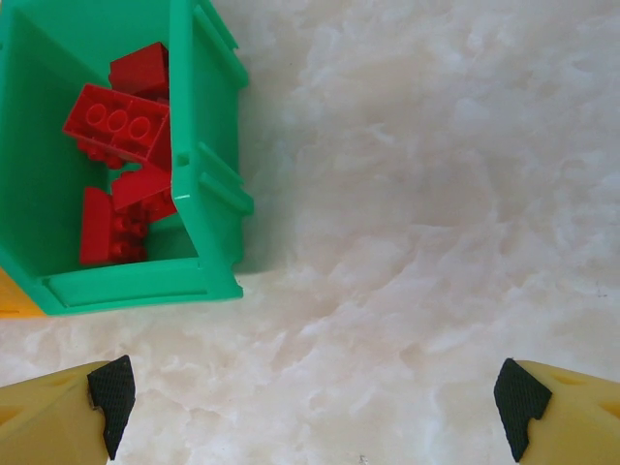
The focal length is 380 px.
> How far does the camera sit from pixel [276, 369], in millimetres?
It's roughly 212 mm from the lens.
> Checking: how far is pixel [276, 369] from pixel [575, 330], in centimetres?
The distance is about 15.2 cm.
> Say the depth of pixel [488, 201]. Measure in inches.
8.0 in.
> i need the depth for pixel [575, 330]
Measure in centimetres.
It's 18.0 cm away.
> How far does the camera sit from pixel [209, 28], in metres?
Depth: 0.198 m.
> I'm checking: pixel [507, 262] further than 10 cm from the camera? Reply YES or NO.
YES
